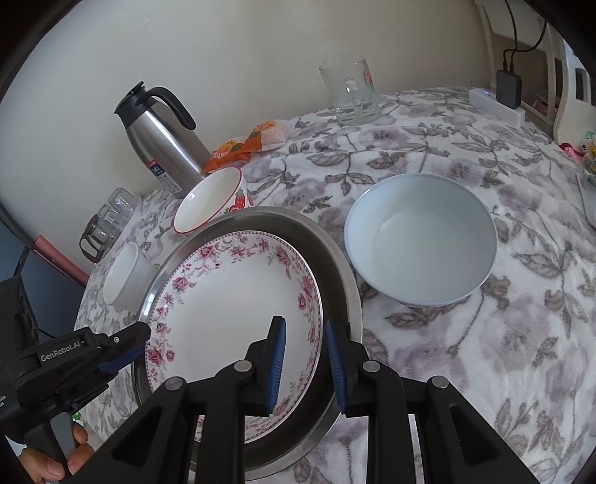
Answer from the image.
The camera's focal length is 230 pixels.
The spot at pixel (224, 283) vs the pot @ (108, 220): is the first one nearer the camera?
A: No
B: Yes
B
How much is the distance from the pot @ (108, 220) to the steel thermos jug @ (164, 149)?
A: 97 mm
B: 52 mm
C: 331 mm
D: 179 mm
C
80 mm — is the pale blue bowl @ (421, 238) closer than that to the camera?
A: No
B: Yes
A
